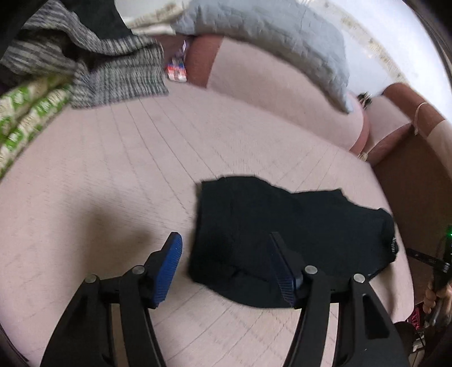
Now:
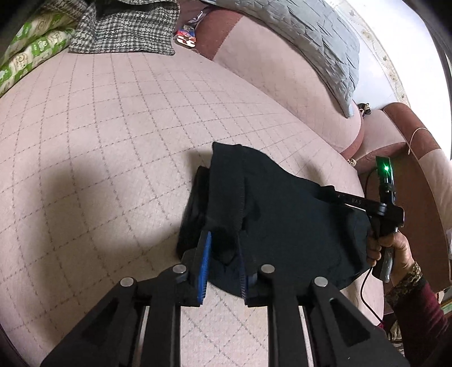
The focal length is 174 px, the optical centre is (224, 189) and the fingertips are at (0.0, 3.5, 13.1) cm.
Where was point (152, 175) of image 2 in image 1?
[163, 214]
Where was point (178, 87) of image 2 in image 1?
[176, 129]
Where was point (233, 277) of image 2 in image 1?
[236, 289]
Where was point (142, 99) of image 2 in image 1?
[145, 148]
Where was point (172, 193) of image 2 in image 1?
[181, 227]
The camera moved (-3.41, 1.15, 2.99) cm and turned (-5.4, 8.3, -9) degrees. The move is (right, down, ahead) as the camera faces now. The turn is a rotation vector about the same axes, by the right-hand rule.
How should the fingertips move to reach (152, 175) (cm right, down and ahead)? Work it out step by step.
Match in image 1: (163, 214)
Lens distortion: small
Corrected for the turn = (163, 214) rotated by (5.4, -8.3, 9) degrees = (131, 186)
Parallax in x = 131 - 152 = -21 px
Pixels from centre = 131 - 224 = -93 px
Depth = (focal length · move right - pixels from centre · move ahead) / parallax = (174 · (-3.41) - (-93) · 2.99) / (-21) = (-593.34 - (-278.07)) / (-21) = -315.27 / (-21) = 15.0 cm
Right of the camera ≈ -6.7 cm
Down from the camera ≈ -1.3 cm
Offset = (right, down, depth) - fingertips = (-6.7, -1.3, 15.0) - (0.0, 3.5, 13.1) = (-6.7, -4.8, 1.9) cm
Would the fingertips close on that exact spot? no
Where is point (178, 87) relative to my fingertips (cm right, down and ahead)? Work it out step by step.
Match in image 1: (176, 129)
Lens distortion: too large to triangulate
Depth by eye ≈ 23.5 cm
Right of the camera ≈ -7.4 cm
Down from the camera ≈ -16.1 cm
Offset = (right, down, depth) - fingertips = (-7.4, -16.1, 23.5) - (0.0, 3.5, 13.1) = (-7.4, -19.6, 10.4) cm
Would the fingertips close on that exact spot? no
